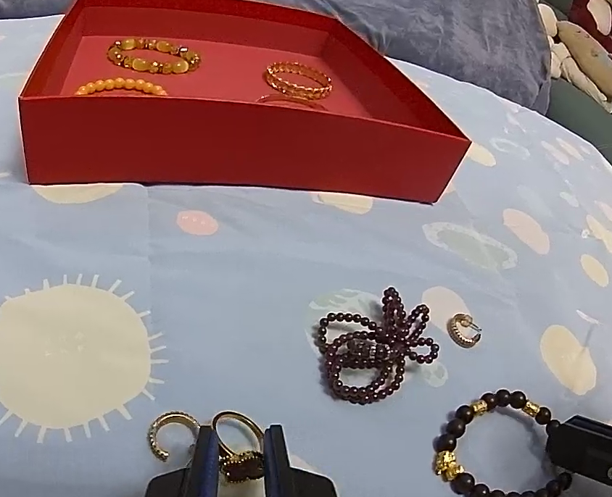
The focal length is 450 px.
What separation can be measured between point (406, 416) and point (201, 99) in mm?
158

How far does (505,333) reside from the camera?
0.717 feet

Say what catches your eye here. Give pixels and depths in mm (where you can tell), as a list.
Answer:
- gold hoop earring [167, 432]
- red box [239, 153]: 215 mm
- dark red stone [241, 466]: 125 mm
- dark purple bead strand [366, 352]

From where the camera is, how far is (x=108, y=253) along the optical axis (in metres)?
0.173

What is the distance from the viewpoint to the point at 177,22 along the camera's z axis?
364 millimetres

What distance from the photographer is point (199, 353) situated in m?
0.154

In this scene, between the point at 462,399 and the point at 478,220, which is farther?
the point at 478,220

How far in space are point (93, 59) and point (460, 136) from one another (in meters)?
0.274

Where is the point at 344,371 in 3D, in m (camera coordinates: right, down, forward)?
(0.015, 0.047, 0.169)

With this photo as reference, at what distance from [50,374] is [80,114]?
0.112 metres

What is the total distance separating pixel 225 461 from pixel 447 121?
9.25 inches

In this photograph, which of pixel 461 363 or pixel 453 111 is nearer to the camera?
pixel 461 363

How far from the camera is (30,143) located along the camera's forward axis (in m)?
0.171

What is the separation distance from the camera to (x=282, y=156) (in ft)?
0.731

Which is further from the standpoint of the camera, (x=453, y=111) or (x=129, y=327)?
(x=453, y=111)

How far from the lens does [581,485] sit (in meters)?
0.164

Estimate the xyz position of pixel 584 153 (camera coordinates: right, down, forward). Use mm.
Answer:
(434, -163, 589)

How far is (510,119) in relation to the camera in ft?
1.713
